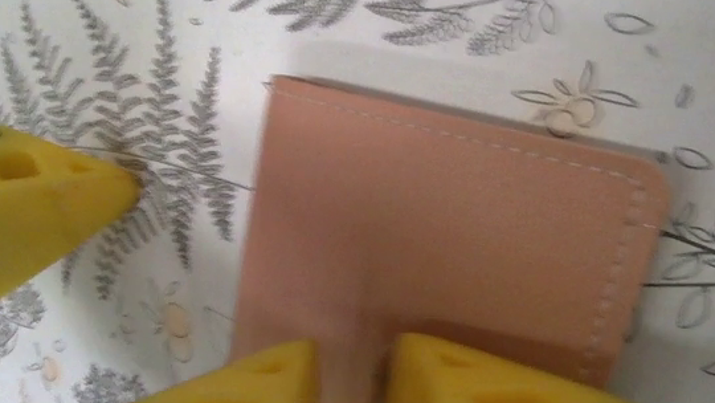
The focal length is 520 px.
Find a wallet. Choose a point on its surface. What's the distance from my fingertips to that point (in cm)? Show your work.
Where the fingertips would meet: at (367, 365), depth ≈ 9.3 cm
Wallet: at (405, 215), depth ≈ 9.7 cm
Ahead = object depth - fingertip depth = 9.7 - 9.3 = 0.4 cm
Right of the fingertips ≈ 0.7 cm
Down from the fingertips ≈ -2.7 cm
Total distance = sqrt(ahead^2 + right^2 + down^2) = sqrt(0.4^2 + 0.7^2 + (-2.7)^2) = 2.8 cm
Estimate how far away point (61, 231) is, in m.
0.144
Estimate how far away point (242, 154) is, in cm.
13.0
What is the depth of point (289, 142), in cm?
11.2
